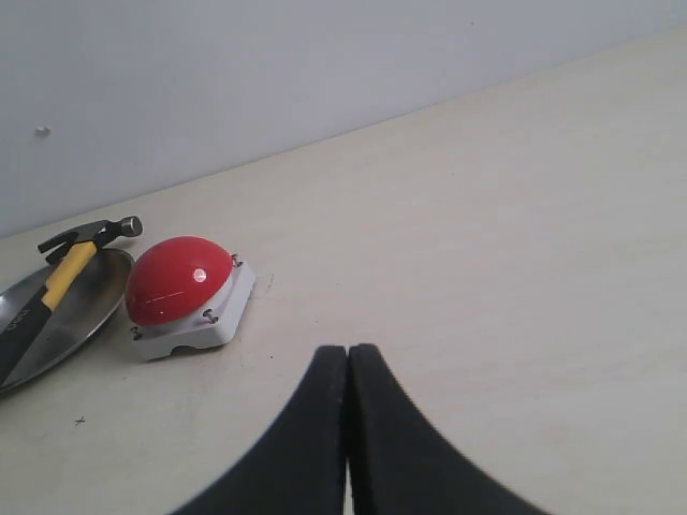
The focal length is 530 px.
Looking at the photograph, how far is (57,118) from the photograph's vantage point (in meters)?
0.699

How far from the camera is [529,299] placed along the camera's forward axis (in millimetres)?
359

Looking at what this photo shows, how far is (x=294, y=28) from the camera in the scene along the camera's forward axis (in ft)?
2.030

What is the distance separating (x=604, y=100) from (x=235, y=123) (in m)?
0.435

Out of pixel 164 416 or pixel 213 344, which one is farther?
pixel 213 344

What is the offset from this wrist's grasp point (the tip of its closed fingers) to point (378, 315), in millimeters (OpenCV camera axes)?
(26, 25, 276)

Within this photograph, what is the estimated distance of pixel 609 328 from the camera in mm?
320

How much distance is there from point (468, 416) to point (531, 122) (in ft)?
1.169

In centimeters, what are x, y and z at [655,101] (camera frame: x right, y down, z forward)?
(29.7, -12.9, 50.6)

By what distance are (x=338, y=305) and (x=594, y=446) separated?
207 millimetres

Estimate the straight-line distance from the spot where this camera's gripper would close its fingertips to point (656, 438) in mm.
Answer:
216

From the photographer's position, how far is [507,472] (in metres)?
0.271

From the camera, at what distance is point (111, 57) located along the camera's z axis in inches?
25.45

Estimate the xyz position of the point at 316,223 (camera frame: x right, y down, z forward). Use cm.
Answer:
(-2.6, -1.4, 53.7)

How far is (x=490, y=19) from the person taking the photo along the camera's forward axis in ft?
1.993

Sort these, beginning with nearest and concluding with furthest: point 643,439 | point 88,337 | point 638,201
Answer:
point 643,439
point 638,201
point 88,337

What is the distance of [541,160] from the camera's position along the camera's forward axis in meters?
0.490

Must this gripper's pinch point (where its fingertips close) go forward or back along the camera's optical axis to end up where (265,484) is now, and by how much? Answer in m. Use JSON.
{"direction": "back", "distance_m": 0.054}

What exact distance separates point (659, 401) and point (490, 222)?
0.646 feet

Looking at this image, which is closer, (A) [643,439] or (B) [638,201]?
(A) [643,439]

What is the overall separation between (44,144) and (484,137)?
577mm

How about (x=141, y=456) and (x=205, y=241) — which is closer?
(x=141, y=456)

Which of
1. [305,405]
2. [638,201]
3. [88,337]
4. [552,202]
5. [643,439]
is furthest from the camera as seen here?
[88,337]

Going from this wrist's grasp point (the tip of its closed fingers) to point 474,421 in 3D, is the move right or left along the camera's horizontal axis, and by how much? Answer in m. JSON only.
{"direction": "right", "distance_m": 0.073}

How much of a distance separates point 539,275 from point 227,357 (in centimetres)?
24.3

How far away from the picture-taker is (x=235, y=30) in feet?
2.040

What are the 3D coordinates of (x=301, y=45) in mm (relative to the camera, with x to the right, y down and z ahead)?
(-49, -228, 631)
